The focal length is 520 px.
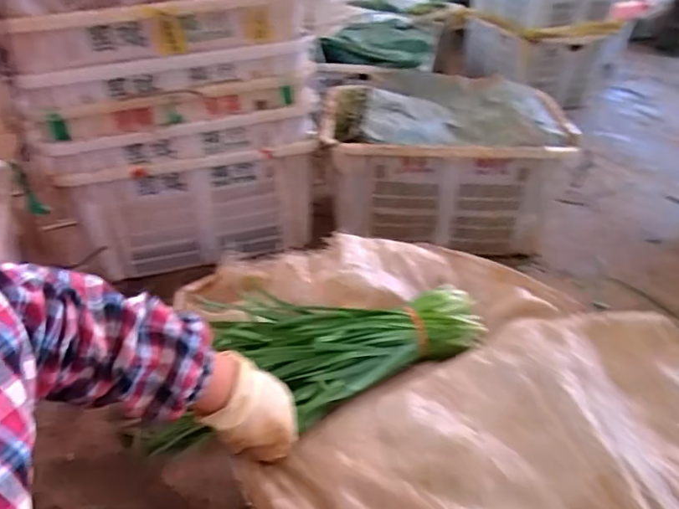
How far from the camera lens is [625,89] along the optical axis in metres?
2.259

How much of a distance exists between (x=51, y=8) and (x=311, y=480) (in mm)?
945

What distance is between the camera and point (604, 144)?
1.918m

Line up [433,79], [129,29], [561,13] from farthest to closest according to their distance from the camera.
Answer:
[561,13] > [433,79] > [129,29]

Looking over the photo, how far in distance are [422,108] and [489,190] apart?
0.314m

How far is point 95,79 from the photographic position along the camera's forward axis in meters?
1.061

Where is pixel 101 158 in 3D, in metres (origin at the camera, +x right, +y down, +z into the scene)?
(-0.516, -0.208, 1.138)

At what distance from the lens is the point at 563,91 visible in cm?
209.1

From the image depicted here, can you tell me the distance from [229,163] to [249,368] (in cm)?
81.9

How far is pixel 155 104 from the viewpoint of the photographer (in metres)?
1.117

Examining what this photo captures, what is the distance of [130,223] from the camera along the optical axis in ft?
4.077

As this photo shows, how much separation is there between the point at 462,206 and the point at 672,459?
0.835 m

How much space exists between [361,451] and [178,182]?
0.868m

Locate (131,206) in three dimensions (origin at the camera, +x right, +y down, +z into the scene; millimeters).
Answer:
(-485, -112, 1221)

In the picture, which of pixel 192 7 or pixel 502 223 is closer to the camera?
pixel 192 7

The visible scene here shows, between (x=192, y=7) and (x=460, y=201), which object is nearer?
(x=192, y=7)

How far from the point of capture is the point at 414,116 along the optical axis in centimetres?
138.5

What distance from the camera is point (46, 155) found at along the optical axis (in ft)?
3.637

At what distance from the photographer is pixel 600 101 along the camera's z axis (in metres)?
2.160

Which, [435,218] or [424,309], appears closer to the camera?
[424,309]

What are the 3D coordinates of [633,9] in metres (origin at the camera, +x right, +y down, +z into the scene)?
(1.249, -1.041, 2.231)

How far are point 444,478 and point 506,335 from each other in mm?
242

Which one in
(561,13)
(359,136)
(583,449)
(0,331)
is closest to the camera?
(0,331)
